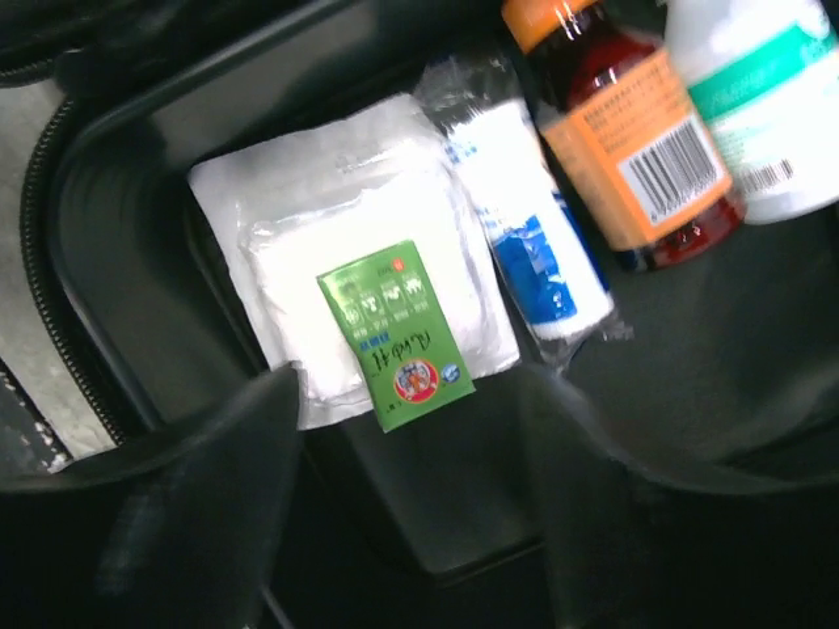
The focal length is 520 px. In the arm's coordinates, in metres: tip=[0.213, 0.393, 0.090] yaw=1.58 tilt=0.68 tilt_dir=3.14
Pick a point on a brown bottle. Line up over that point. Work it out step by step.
Brown bottle: pixel (627, 136)
Going straight down, the gripper lands at: (414, 351)
Gap right in the image: about 0.065 m
Gap up in the image: about 0.068 m
Image right, in the arm's axes = (cos(yaw), sin(yaw)) = (cos(1.58), sin(1.58)) = (-0.009, 1.000)
Image up, in the arm's axes = (-sin(yaw), cos(yaw)) = (-1.000, -0.009)
Move = gap right * image right + gap up * image up = 0.065 * (-0.009, 1.000) + 0.068 * (-1.000, -0.009) = (-0.069, 0.064) m
Goal = tip + move = (0.213, 0.393) + (-0.069, 0.064) = (0.144, 0.457) m
Length of the move = sqrt((-0.069)^2 + 0.064^2) = 0.094 m
Lined up to begin with (within 0.02 m)? 0.094 >= 0.02, so no
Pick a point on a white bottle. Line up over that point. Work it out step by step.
White bottle: pixel (755, 62)
Going straight down, the gripper lands at: (414, 351)
Gap right in the image: about 0.102 m
Gap up in the image: about 0.089 m
Image right, in the arm's axes = (cos(yaw), sin(yaw)) = (cos(1.58), sin(1.58)) = (-0.009, 1.000)
Image up, in the arm's axes = (-sin(yaw), cos(yaw)) = (-1.000, -0.009)
Move = gap right * image right + gap up * image up = 0.102 * (-0.009, 1.000) + 0.089 * (-1.000, -0.009) = (-0.090, 0.101) m
Goal = tip + move = (0.213, 0.393) + (-0.090, 0.101) = (0.123, 0.494) m
Length of the move = sqrt((-0.090)^2 + 0.101^2) = 0.135 m
Lined up to begin with (within 0.02 m)? 0.135 >= 0.02, so no
